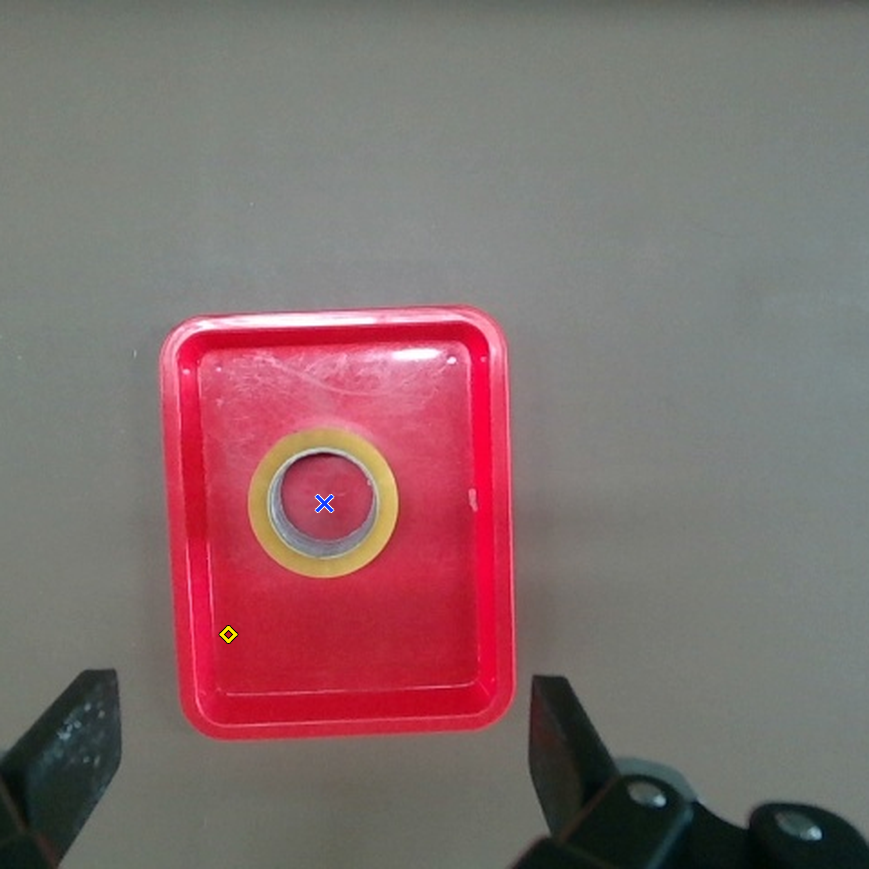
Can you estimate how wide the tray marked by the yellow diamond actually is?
0.267 meters.
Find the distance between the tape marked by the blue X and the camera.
0.571 meters.
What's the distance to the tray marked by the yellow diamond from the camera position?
0.576 meters.
